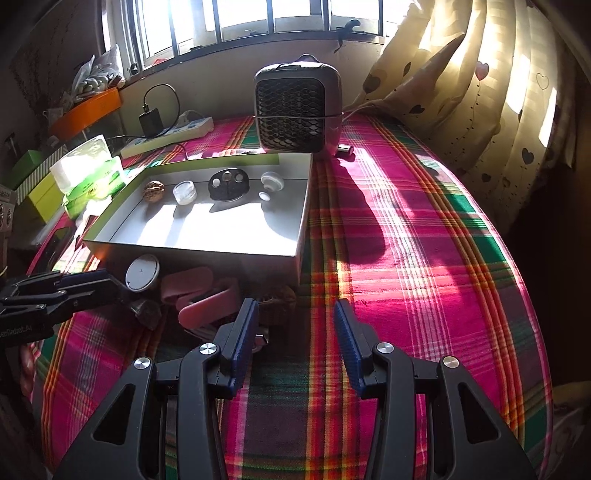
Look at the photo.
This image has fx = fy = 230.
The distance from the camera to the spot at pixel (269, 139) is 28 cm.
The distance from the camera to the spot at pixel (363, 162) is 29 cm.
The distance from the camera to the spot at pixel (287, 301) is 14 cm.
